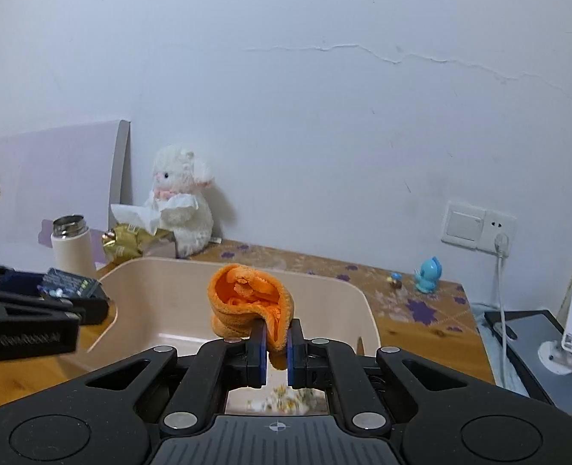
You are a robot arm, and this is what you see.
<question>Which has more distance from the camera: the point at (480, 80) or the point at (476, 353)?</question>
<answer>The point at (480, 80)</answer>
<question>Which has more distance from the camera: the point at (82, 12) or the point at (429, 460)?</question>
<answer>The point at (82, 12)</answer>
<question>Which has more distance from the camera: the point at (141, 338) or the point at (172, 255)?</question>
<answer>The point at (172, 255)</answer>
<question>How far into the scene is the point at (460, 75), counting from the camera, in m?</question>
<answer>Approx. 0.514m</answer>
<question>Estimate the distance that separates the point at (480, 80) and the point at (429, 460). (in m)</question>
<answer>Approx. 0.686m</answer>
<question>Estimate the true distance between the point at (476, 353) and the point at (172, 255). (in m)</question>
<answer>Approx. 0.597m</answer>
